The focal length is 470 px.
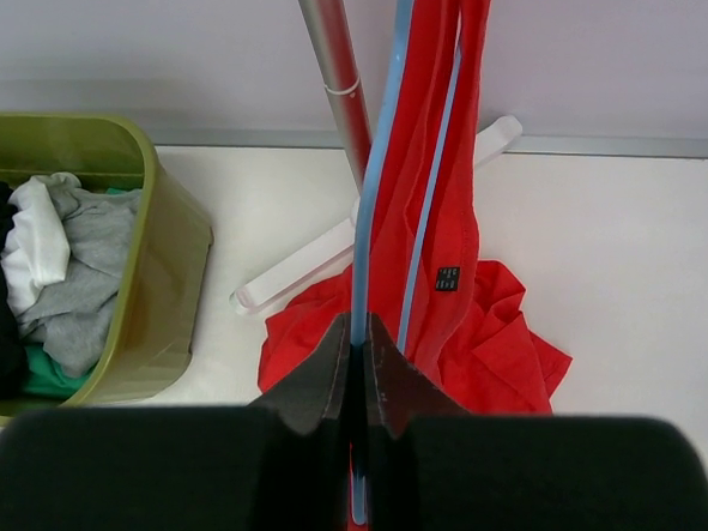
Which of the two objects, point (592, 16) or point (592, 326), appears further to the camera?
point (592, 326)

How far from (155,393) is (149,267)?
17.6 centimetres

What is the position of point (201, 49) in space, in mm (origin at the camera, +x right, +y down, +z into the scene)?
(-154, -218, 474)

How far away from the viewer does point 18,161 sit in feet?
1.781

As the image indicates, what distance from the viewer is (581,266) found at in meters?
0.492

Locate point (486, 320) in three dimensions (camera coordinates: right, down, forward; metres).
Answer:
(0.133, 0.055, 0.463)

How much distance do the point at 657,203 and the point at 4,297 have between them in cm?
66.4

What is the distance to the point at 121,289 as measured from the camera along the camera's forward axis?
378 millimetres

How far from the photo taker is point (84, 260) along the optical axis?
46.8 centimetres

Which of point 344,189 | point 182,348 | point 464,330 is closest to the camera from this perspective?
point 464,330

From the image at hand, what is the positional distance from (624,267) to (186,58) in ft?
1.672

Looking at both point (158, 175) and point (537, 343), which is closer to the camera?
point (158, 175)

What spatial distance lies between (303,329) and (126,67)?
34.9cm

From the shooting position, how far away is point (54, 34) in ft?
1.566

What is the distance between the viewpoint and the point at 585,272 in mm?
490

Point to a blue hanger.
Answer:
(377, 157)

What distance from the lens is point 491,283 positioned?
483 mm

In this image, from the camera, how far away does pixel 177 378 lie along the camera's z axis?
519 millimetres
